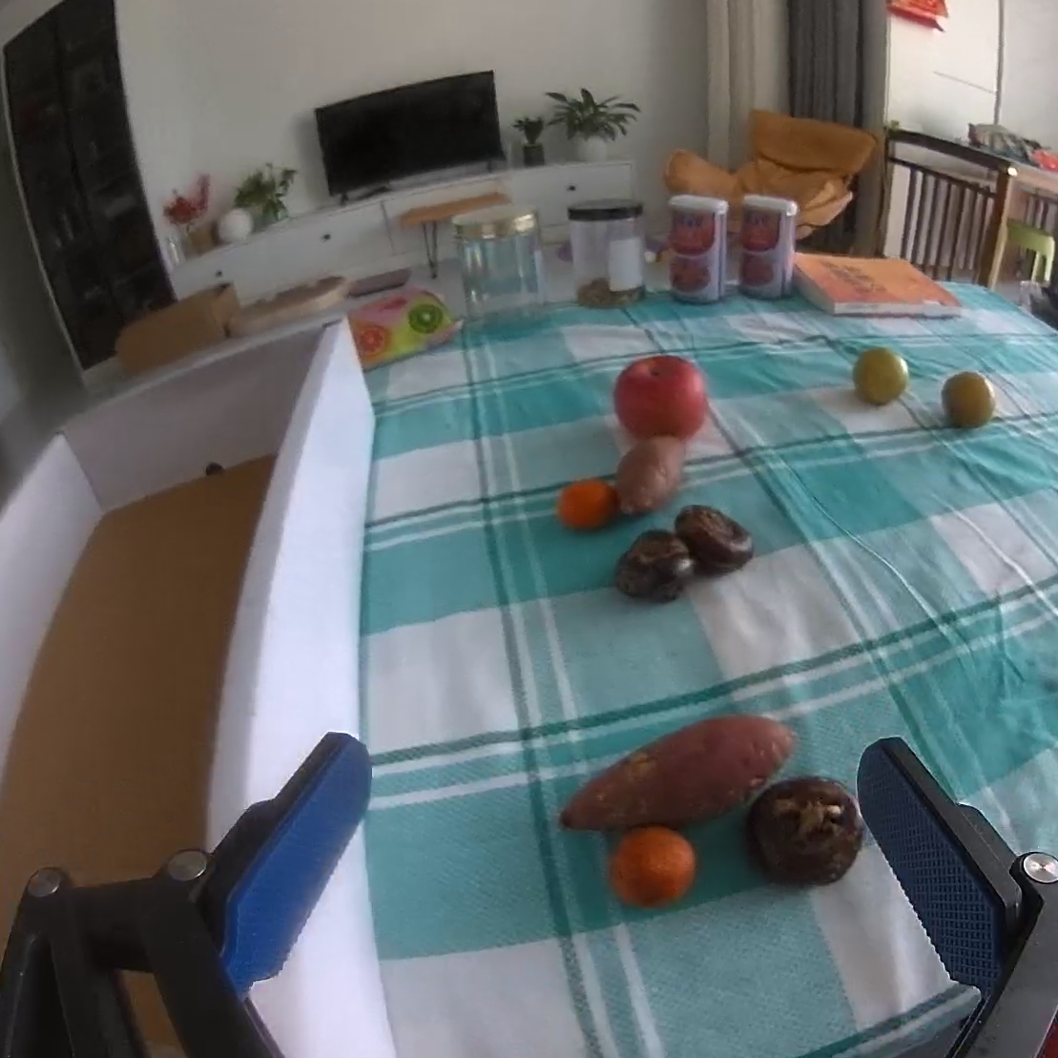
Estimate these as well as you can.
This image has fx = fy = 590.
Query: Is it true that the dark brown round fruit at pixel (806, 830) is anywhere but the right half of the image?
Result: no
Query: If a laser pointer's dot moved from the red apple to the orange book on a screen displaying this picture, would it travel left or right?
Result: right
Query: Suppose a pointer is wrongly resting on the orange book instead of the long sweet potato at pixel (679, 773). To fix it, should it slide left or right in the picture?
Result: left
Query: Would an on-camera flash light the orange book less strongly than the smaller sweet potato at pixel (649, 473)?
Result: yes
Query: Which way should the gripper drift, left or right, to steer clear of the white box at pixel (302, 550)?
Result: right
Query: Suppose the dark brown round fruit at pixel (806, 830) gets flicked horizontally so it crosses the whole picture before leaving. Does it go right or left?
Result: left
